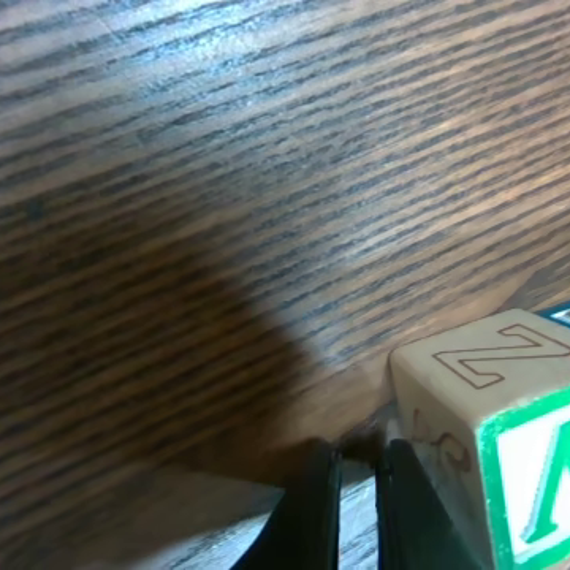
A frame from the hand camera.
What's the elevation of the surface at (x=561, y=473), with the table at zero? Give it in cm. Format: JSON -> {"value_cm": 3.1}
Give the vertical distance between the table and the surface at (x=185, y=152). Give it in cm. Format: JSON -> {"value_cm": 0.0}
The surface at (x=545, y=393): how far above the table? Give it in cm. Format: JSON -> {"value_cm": 2.9}
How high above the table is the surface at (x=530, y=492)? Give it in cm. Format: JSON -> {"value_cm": 3.1}
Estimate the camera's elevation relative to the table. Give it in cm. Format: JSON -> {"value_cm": 8.5}
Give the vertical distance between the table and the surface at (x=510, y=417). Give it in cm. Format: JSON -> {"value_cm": 3.0}
